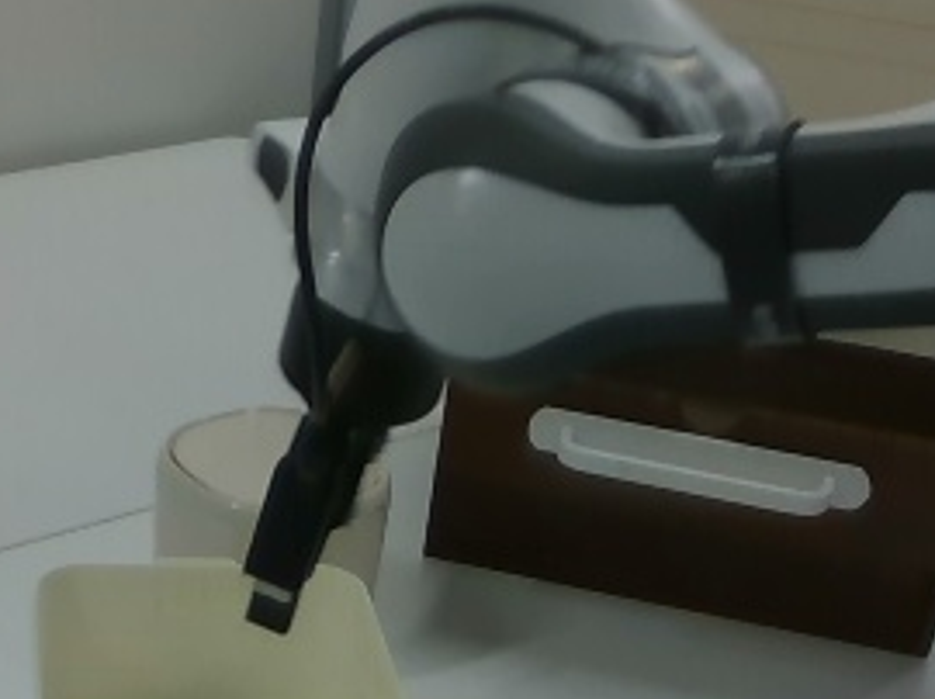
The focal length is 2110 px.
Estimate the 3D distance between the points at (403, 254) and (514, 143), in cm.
5.3
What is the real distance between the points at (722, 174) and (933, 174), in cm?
6.4
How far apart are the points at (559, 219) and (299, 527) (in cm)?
24.5
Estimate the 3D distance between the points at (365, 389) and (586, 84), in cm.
19.4
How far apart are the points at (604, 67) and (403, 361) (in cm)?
17.2
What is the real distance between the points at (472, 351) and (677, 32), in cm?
14.6
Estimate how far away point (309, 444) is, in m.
0.904
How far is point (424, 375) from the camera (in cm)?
88.2
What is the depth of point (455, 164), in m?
0.692
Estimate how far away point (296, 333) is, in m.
0.889
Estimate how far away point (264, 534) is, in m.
0.899
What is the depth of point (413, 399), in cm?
89.0
